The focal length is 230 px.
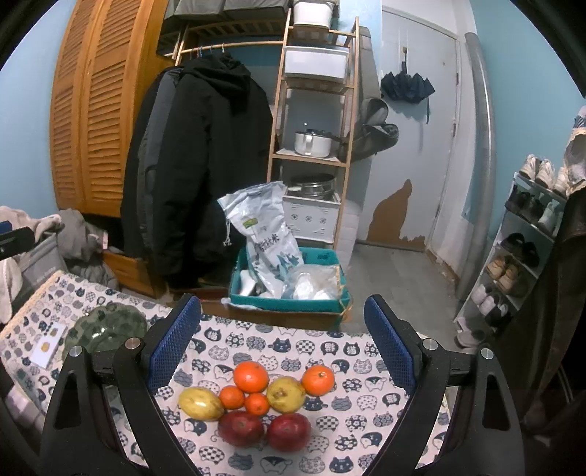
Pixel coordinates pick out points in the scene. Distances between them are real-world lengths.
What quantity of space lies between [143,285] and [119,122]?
0.738m

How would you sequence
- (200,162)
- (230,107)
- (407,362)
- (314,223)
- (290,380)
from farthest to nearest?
1. (314,223)
2. (230,107)
3. (200,162)
4. (290,380)
5. (407,362)

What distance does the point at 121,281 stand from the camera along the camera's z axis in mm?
941

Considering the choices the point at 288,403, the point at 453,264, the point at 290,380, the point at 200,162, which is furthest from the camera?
the point at 453,264

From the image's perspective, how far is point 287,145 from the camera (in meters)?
1.024

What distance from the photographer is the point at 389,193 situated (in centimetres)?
155.1

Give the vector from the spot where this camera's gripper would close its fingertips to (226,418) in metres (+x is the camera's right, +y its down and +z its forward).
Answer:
(-0.087, 0.240, 0.125)

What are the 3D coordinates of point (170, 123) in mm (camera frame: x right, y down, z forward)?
(-347, -348, 569)

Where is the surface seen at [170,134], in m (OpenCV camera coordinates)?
(-0.340, -0.310, 0.574)

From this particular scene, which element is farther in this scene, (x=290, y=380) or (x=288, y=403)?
(x=290, y=380)

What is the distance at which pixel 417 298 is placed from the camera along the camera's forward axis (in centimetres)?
116.9

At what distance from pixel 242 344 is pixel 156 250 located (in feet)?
1.456

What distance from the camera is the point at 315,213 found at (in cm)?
82.6

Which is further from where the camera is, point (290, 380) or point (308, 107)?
point (308, 107)

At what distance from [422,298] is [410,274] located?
0.262 meters

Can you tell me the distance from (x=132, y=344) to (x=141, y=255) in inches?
32.16

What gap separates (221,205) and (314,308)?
0.391 meters

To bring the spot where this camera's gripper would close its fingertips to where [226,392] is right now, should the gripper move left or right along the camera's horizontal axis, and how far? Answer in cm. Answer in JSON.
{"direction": "left", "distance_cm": 9.8}

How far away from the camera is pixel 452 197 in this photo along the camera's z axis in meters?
1.384

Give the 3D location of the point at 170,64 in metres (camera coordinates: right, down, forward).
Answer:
(-0.487, -0.741, 0.670)

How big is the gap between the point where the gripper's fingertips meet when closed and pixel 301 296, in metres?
0.530

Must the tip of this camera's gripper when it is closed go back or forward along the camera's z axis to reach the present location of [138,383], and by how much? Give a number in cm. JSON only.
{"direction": "back", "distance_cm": 7.8}

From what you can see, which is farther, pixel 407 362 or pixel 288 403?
pixel 288 403

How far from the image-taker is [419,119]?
1264mm

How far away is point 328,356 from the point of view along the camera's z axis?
0.426 m

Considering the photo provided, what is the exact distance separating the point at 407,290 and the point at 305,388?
1171 mm

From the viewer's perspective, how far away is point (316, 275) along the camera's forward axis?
2.121 ft
